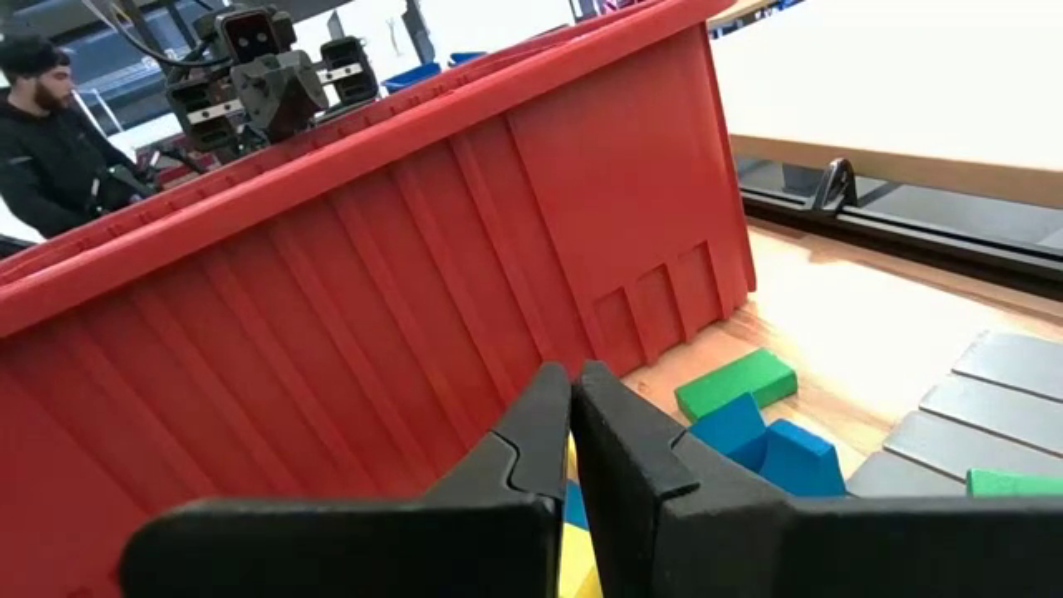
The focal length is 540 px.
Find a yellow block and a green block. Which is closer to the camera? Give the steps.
Yellow block: at (582, 570), depth: about 21.9 cm
Green block: at (758, 374), depth: about 30.4 cm
Compare the depths: 21.9 < 30.4
Answer: yellow block
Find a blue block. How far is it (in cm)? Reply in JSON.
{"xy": [803, 470], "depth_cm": 23.5}
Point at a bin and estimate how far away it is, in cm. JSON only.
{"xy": [278, 334], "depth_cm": 24.3}
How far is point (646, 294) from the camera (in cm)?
33.9
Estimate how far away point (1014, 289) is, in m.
0.307
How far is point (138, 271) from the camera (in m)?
0.200
